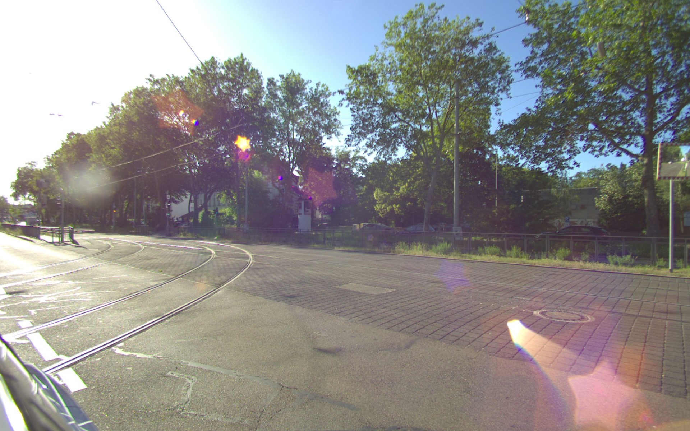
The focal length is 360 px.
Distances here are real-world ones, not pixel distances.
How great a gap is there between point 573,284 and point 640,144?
20649 mm

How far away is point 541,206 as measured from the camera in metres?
21.3

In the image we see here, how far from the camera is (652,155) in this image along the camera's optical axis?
19233 millimetres

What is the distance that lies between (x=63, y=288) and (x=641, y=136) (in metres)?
29.0

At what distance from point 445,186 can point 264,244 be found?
97.4 ft

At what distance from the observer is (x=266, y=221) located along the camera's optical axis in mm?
39827

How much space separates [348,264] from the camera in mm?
11313

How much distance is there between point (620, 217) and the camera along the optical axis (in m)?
32.8

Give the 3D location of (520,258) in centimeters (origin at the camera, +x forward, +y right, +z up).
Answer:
(1208, 611, -145)

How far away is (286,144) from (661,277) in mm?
39405

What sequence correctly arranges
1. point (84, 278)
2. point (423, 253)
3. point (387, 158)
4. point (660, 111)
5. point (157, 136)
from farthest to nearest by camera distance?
point (157, 136)
point (387, 158)
point (660, 111)
point (423, 253)
point (84, 278)

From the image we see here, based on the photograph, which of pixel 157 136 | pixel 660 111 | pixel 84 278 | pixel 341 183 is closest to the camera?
pixel 84 278

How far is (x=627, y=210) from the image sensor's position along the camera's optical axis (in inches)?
1277

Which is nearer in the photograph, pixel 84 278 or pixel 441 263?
pixel 84 278

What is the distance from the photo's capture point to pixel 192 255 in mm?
14415

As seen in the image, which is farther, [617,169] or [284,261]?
[617,169]

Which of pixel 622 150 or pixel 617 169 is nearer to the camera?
pixel 622 150

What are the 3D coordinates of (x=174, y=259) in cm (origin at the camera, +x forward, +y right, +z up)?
(1269, -584, -156)

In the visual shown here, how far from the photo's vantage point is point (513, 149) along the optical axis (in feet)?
93.3

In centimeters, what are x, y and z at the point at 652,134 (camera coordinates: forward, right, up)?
(1905, 1664, 413)

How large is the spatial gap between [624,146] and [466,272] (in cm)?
1837

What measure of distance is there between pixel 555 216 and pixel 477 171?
25.2m

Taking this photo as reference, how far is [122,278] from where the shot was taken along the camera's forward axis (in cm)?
875
